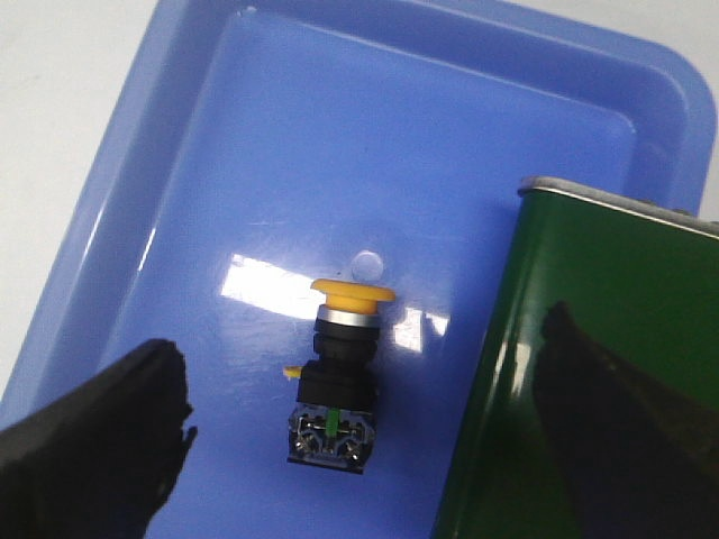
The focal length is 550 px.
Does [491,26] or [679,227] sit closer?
[679,227]

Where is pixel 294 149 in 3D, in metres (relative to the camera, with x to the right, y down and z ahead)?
(-0.033, -0.048, 0.280)

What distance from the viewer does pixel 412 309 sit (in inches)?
10.53

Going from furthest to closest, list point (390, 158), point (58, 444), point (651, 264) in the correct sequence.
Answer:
point (390, 158) > point (651, 264) > point (58, 444)

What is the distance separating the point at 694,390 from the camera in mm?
193

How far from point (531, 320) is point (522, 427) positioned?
3.8 centimetres

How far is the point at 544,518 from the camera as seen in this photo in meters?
0.190

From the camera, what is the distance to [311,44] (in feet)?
0.944

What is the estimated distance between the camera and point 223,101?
0.934 feet

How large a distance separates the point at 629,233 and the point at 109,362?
23.2 centimetres

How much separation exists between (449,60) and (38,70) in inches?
8.33

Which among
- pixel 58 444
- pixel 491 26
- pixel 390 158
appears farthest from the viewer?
pixel 390 158

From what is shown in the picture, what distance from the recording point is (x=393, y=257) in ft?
0.887

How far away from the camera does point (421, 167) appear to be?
0.904ft

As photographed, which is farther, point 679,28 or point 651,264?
point 679,28

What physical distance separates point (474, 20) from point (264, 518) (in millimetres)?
249

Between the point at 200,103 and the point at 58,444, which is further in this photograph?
the point at 200,103

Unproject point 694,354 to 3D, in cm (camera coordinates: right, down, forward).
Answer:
(11.7, 3.9, 19.5)

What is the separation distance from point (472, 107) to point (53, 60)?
0.714ft

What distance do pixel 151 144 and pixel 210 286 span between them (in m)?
0.073

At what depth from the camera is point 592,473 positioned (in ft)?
0.299

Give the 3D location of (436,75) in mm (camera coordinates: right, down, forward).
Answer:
(39, -86, 282)

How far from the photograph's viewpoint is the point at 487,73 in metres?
0.279
